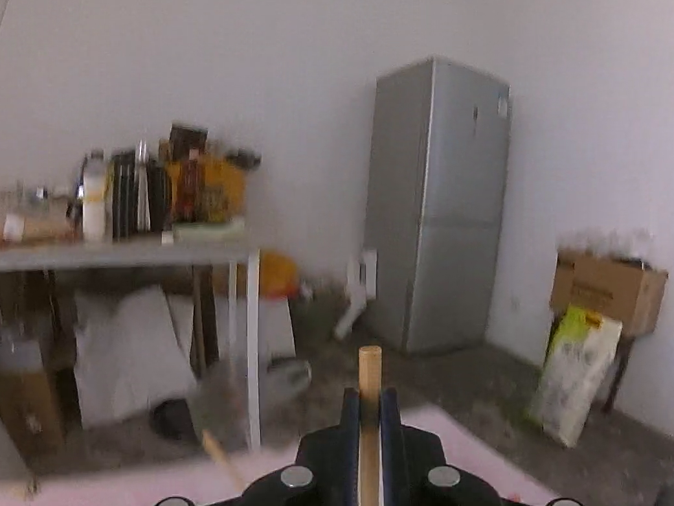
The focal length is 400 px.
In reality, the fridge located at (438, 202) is 80 cm wide.
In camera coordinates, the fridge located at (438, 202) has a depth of 196 cm.
